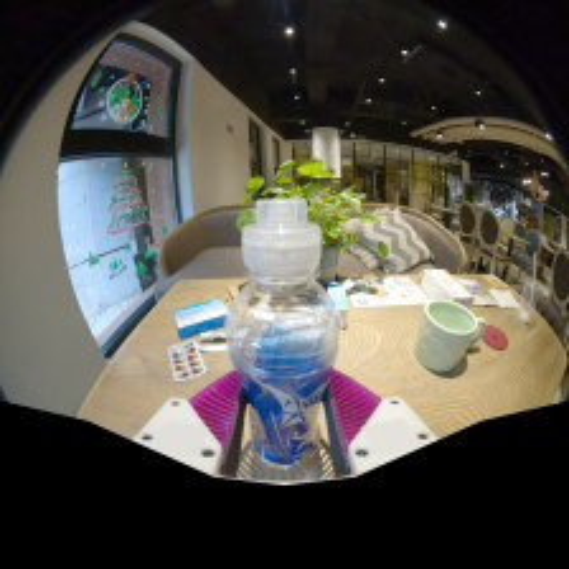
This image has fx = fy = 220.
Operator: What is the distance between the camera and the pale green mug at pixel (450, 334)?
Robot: 23.6 cm
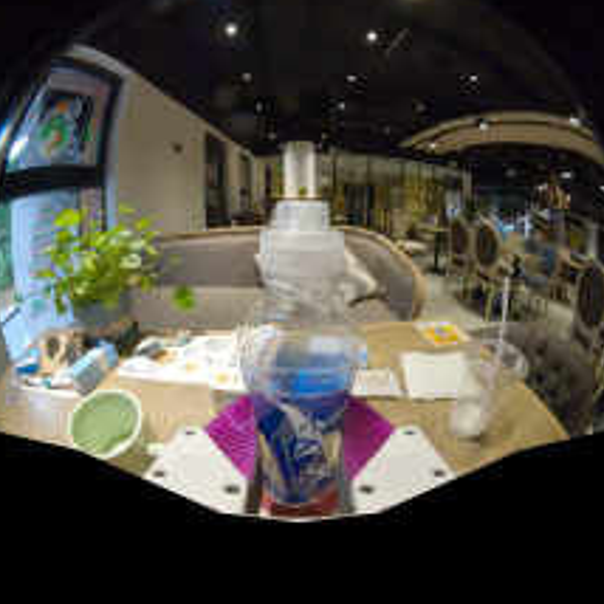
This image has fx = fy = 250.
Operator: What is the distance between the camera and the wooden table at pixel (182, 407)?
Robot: 28.4 cm
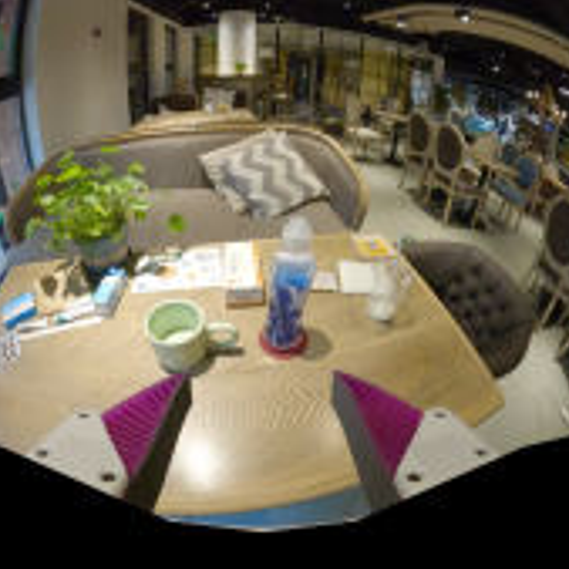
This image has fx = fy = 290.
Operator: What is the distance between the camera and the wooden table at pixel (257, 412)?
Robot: 42.9 cm
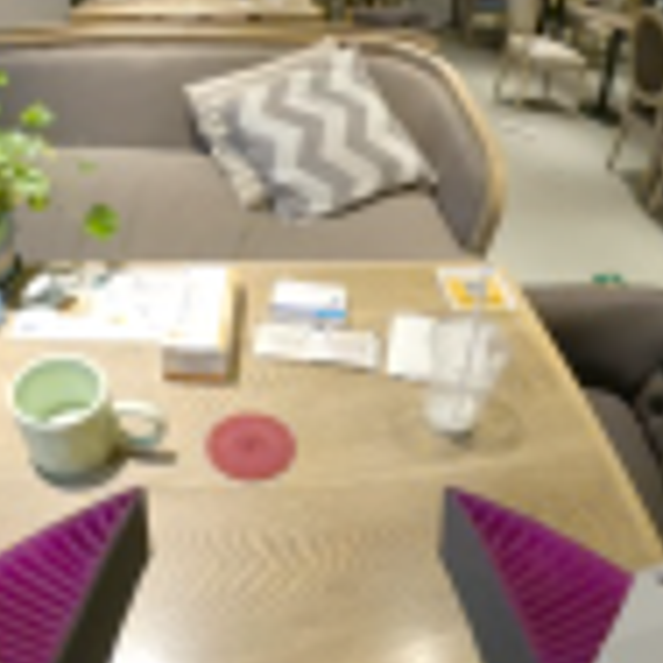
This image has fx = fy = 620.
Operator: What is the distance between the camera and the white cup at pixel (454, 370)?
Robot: 61.0 cm
